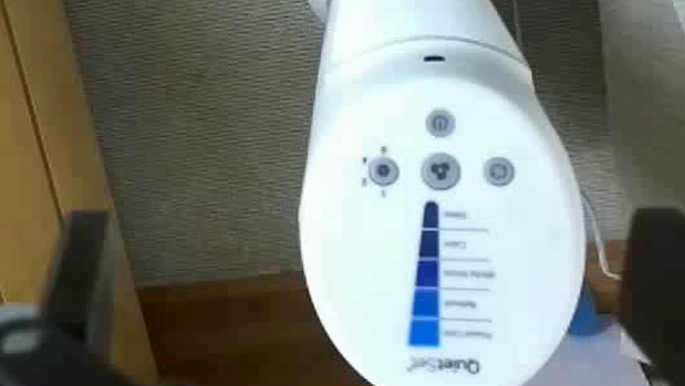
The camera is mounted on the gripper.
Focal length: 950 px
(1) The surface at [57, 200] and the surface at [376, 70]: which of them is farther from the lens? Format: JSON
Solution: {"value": "surface at [57, 200]"}
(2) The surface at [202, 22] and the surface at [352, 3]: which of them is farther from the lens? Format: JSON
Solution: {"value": "surface at [202, 22]"}
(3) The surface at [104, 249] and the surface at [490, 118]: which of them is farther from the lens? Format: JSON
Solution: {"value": "surface at [490, 118]"}
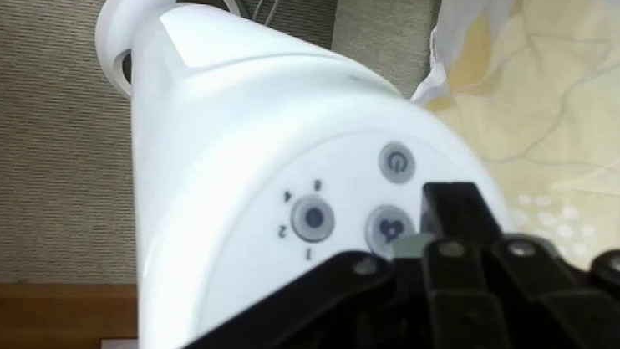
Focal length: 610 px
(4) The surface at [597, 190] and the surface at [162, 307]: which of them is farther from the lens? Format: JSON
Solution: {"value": "surface at [597, 190]"}
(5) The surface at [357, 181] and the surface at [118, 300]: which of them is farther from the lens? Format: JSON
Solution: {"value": "surface at [118, 300]"}
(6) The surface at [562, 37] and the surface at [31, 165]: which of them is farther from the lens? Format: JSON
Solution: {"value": "surface at [31, 165]"}
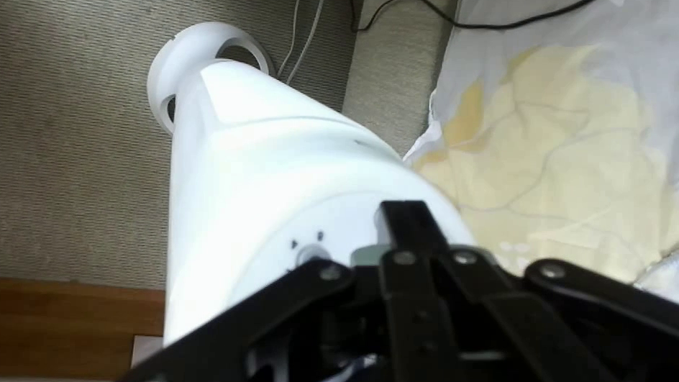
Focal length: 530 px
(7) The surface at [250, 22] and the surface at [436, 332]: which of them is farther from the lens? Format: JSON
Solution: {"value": "surface at [250, 22]"}
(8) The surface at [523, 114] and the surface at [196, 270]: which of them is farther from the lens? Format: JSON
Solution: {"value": "surface at [523, 114]"}
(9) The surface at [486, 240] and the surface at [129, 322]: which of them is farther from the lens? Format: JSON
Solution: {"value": "surface at [129, 322]"}
